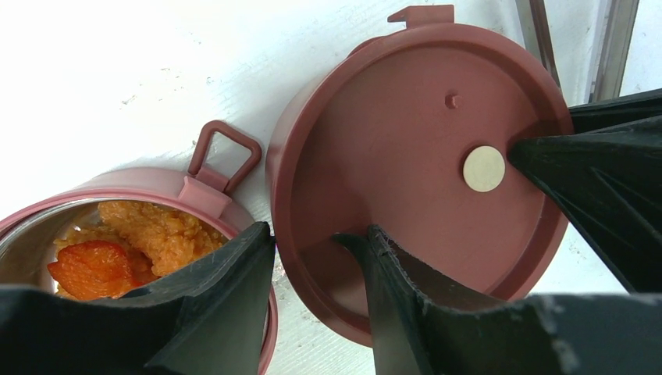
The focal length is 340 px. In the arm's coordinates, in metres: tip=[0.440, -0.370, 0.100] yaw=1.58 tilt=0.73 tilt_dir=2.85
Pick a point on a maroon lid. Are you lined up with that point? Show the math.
Maroon lid: at (439, 91)
Where the gripper would land if lowered vertically: (317, 229)
Offset right in the picture ≈ 0.052 m
Offset up in the picture ≈ 0.060 m
Picture right, in the arm's axes = (cos(yaw), sin(yaw)) = (cos(1.58), sin(1.58)) = (-0.009, 1.000)
Picture up, in the arm's axes = (-sin(yaw), cos(yaw)) = (-1.000, -0.009)
Move = offset right × picture right + offset up × picture up = 0.052 × (-0.009, 1.000) + 0.060 × (-1.000, -0.009) = (-0.060, 0.051) m
Goal = tip + move = (0.440, -0.370) + (-0.060, 0.051) = (0.380, -0.319) m
Distance to move = √((-0.060)² + 0.051²) = 0.079 m
Lined up (within 0.02 m)? 0.079 ≥ 0.02, so no
